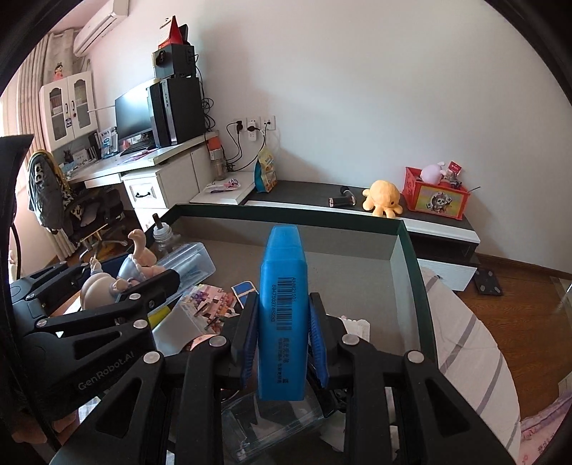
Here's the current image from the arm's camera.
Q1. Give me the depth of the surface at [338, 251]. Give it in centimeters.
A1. about 24.6 cm

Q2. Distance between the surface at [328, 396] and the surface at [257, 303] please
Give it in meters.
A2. about 0.065 m

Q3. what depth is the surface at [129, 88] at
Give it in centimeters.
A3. about 108.2 cm

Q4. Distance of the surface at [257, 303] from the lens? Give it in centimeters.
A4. about 10.8 cm

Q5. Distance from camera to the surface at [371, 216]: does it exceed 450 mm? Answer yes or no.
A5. no

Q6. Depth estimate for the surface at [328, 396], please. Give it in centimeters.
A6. about 9.6 cm

